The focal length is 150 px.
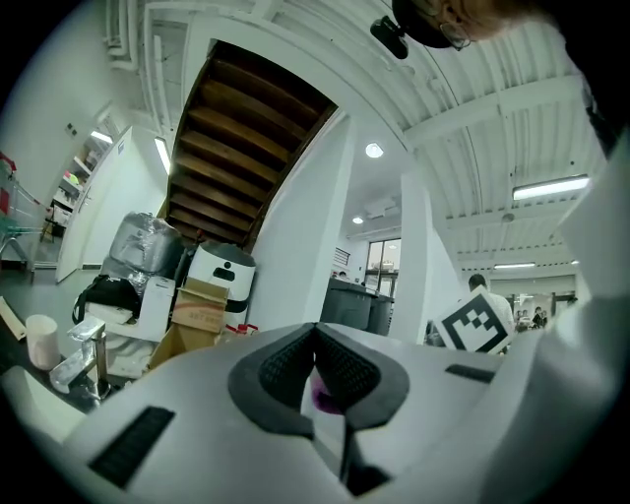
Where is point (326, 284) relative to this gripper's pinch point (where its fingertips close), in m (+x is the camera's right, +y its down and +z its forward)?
(0.051, 0.111, 0.592)

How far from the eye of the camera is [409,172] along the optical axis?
137.4 cm

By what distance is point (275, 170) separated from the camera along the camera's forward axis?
1.55 m

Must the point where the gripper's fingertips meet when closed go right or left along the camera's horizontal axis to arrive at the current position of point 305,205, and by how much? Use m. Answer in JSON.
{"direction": "left", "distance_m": 0.070}

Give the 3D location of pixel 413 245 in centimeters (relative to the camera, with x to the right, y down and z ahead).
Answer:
(85.8, -4.6, 114.0)

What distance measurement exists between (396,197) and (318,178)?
580.9 centimetres

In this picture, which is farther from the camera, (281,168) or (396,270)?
(396,270)

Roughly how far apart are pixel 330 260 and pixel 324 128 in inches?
62.60

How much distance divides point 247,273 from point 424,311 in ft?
4.69

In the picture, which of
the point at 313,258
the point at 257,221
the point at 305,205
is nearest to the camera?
the point at 313,258

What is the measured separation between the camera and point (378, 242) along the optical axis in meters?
7.74

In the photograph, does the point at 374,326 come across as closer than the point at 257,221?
Yes

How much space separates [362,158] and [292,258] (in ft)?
16.02

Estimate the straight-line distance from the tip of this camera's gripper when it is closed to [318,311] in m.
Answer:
0.60

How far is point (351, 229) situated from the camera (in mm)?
7446

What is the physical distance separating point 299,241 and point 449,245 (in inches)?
147.75

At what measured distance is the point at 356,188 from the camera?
568.1cm

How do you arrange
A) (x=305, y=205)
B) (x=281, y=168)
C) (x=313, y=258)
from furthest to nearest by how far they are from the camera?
(x=281, y=168)
(x=305, y=205)
(x=313, y=258)

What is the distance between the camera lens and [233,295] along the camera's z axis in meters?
1.05

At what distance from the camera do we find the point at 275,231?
150.1 cm

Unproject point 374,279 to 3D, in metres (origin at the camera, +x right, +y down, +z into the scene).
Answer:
(3.038, 1.418, 7.104)

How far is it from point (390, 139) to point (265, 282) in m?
1.74

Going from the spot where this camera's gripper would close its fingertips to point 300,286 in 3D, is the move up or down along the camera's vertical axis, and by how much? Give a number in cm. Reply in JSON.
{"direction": "down", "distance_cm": 12.6}

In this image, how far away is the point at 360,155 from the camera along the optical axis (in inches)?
163.54

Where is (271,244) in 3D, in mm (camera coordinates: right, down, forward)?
(-433, -64, 1470)

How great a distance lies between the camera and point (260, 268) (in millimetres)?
1492

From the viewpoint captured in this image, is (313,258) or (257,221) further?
(257,221)
